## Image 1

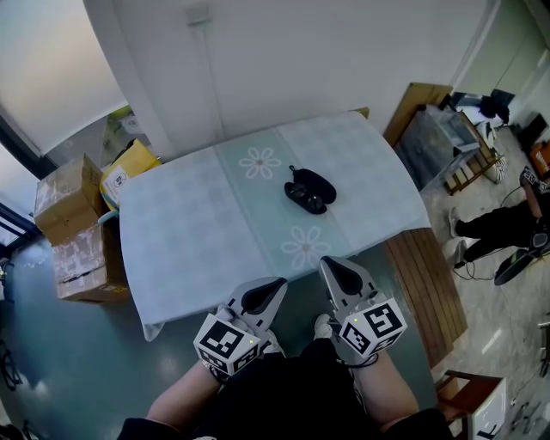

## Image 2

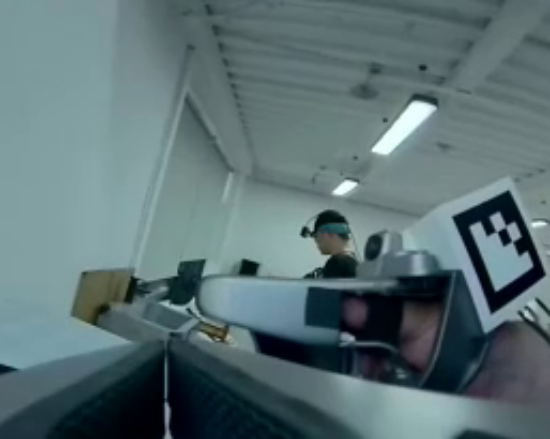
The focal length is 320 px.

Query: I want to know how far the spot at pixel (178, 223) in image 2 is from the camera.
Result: 10.2ft
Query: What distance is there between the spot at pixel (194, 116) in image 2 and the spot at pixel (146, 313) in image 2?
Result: 6.0ft
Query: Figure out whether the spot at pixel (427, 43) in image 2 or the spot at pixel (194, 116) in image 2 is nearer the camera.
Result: the spot at pixel (427, 43) in image 2
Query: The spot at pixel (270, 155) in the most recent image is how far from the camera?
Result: 14.4ft
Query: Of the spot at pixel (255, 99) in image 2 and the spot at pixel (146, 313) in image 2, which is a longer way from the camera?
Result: the spot at pixel (255, 99) in image 2
